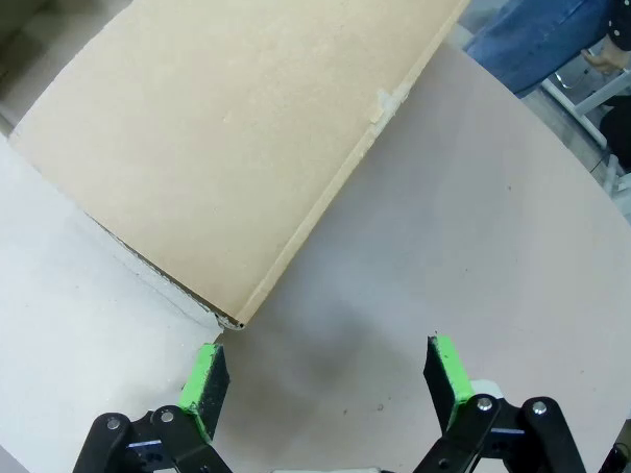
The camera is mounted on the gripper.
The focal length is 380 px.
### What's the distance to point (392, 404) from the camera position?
It's about 250 millimetres away.

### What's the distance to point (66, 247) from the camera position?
It's about 143 millimetres away.

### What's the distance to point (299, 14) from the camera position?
It's about 153 millimetres away.

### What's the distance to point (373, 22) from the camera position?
It's about 167 millimetres away.

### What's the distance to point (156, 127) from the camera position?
It's about 132 millimetres away.

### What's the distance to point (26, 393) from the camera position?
It's about 127 millimetres away.

